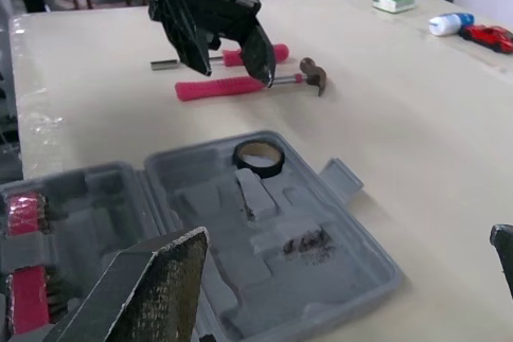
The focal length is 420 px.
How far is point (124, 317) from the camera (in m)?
0.061
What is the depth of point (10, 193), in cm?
29.6
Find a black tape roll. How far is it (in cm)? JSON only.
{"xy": [250, 154], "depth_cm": 36.1}
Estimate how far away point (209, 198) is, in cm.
32.0
